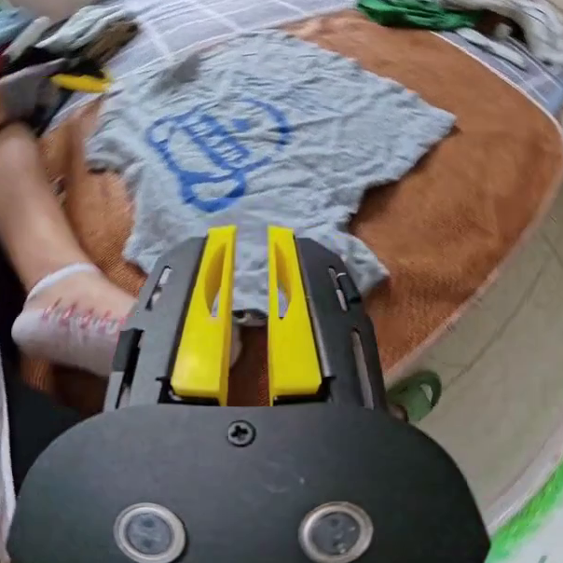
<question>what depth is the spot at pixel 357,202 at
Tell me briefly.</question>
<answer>Somewhere near 346 mm.</answer>
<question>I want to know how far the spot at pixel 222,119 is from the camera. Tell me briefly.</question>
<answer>Maybe 411 mm.</answer>
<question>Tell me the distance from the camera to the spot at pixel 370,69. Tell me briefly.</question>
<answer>454 mm, roughly.</answer>
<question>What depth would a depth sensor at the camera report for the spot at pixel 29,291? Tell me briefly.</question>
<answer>272 mm or so.</answer>
